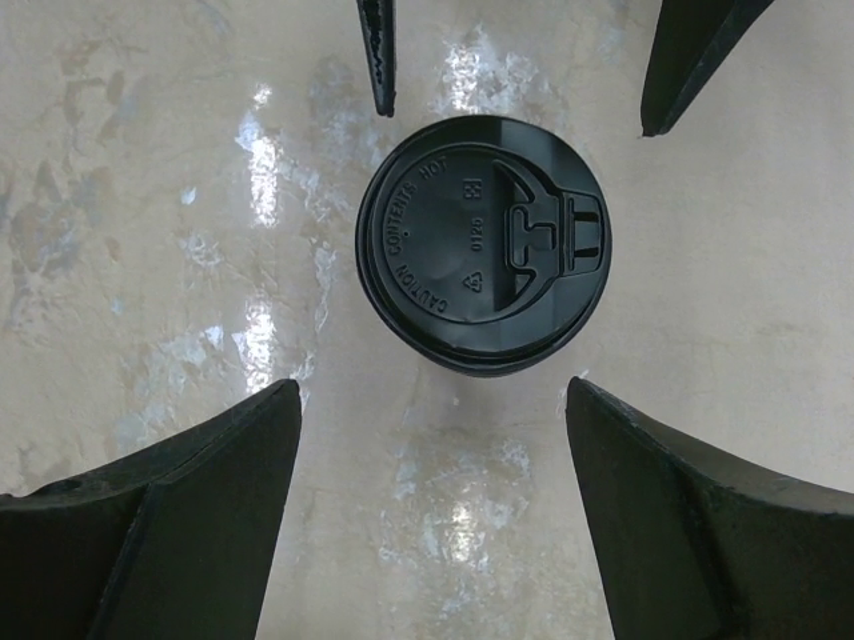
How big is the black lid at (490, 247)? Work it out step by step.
Physical span: about 8.7 cm
Opposite edges: (393, 151), (575, 332)
Span in the image = sqrt((575 - 393)^2 + (332 - 151)^2) = 257 px
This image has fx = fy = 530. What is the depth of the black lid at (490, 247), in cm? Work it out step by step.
Distance = focal length * physical span / span in the image = 530 * 8.7 / 257 = 17.9 cm
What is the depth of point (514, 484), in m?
0.286
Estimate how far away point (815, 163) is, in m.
0.305
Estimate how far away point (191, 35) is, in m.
0.290
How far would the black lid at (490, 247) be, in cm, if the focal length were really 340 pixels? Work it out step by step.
Distance = focal length * physical span / span in the image = 340 * 8.7 / 257 = 11.5 cm
